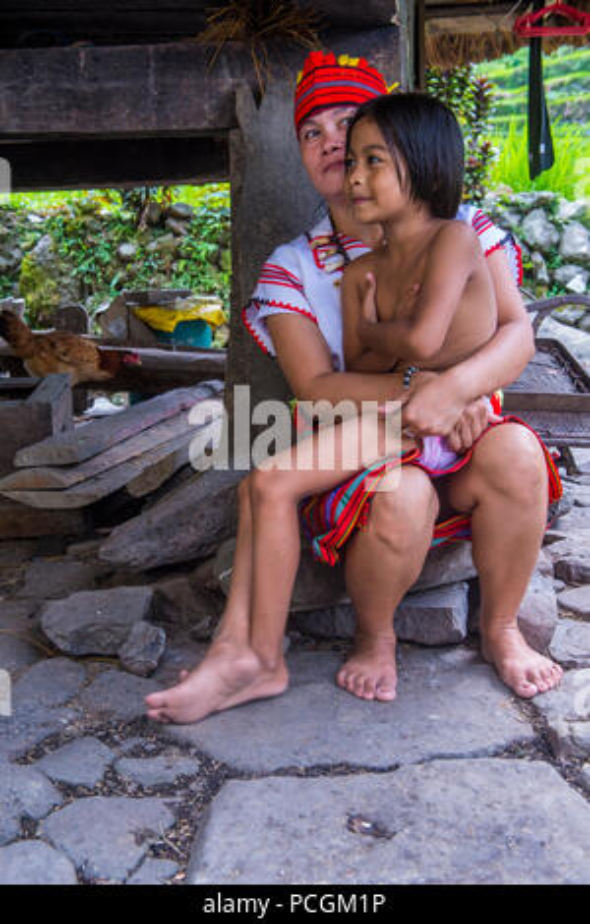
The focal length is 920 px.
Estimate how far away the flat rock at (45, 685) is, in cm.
257.2
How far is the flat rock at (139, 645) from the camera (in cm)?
265.6
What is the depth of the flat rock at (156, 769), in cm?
210.9
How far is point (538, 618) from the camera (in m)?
2.646
